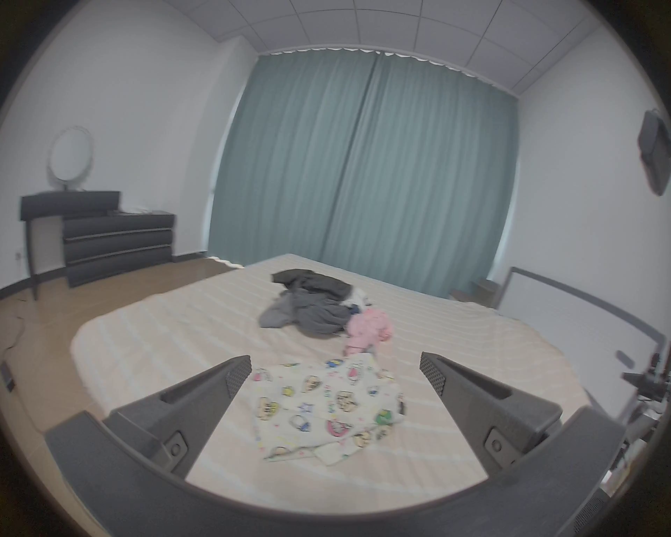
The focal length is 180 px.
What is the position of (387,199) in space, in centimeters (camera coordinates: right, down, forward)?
(48.2, -63.6, 158.8)

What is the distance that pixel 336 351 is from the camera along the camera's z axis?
1.722 feet

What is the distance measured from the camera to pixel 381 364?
1.660ft

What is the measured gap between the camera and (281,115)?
1558mm

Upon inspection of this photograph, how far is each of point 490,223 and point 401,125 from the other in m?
1.308

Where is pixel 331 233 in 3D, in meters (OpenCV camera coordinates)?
(-0.032, -0.335, 1.736)

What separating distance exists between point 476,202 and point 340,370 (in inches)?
76.66

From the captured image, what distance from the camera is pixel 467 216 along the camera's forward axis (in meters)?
1.492

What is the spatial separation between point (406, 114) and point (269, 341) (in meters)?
2.123

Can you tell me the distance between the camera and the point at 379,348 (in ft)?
1.929

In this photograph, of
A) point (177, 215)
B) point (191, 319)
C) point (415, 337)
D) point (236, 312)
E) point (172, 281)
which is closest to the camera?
point (191, 319)

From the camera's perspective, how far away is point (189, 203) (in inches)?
65.26

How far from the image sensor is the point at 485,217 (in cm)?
145.0

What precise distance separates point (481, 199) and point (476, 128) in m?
0.760

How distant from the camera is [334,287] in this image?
646 millimetres

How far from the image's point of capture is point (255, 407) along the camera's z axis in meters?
0.249

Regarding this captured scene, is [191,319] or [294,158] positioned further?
[294,158]

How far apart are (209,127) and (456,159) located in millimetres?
2637

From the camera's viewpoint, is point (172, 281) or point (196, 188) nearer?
point (172, 281)

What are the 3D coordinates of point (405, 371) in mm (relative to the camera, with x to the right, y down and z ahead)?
(219, 317, 492)

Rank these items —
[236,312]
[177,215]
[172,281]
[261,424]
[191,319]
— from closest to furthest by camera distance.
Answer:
[261,424]
[191,319]
[236,312]
[172,281]
[177,215]

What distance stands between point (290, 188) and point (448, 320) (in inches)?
69.67

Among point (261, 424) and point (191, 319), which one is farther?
point (191, 319)
